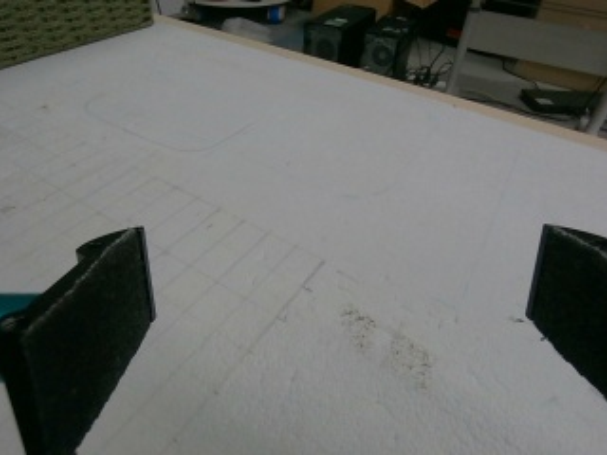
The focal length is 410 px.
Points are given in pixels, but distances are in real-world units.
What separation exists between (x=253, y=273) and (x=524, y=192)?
21.3 cm

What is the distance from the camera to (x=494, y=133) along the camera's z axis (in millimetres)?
373

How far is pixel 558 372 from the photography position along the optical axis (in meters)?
0.20

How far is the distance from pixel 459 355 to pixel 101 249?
0.576 feet

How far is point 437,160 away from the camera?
333 mm

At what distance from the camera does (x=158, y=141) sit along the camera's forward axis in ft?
1.07

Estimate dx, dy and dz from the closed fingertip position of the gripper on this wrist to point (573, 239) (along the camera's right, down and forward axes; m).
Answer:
(0.044, -0.006, -0.035)

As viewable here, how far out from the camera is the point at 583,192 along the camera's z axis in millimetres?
313

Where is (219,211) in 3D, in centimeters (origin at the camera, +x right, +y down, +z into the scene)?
(-5.5, -1.0, 26.5)

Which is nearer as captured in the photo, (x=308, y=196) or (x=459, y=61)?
(x=308, y=196)

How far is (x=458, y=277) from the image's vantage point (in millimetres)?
237

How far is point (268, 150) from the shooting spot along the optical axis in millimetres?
325

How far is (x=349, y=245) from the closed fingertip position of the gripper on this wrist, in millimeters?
140

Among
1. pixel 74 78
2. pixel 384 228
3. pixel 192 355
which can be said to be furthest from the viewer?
pixel 74 78

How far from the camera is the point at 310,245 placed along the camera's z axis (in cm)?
24.8

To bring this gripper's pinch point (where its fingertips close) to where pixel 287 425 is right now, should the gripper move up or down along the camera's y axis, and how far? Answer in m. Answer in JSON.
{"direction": "down", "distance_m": 0.073}

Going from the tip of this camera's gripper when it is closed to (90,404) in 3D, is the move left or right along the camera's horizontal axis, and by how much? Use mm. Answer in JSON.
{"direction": "left", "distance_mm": 43}

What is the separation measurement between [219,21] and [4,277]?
114.48 inches

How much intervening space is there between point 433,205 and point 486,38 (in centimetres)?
170.4

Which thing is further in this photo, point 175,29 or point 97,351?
point 175,29

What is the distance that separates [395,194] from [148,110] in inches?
9.01

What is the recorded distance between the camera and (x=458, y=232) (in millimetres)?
267

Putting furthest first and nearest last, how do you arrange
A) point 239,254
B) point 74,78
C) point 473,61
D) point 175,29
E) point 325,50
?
point 473,61
point 325,50
point 175,29
point 74,78
point 239,254

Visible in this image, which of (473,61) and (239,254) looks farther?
(473,61)

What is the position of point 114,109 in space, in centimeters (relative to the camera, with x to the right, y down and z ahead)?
(-16.8, -10.5, 36.1)

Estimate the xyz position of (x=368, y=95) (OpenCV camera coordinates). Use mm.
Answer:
(66, -133, 416)

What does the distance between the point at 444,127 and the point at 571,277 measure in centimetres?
32.2
